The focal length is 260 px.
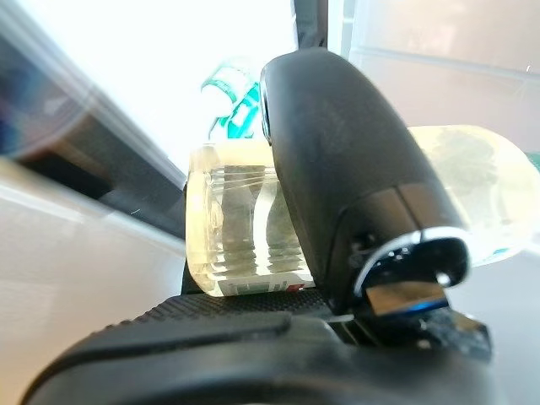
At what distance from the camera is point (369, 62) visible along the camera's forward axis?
452 mm

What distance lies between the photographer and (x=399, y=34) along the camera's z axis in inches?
14.93

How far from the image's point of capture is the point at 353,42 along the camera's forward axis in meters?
0.433

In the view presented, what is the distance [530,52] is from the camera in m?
0.309

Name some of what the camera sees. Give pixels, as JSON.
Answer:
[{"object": "bottle", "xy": [232, 224]}]
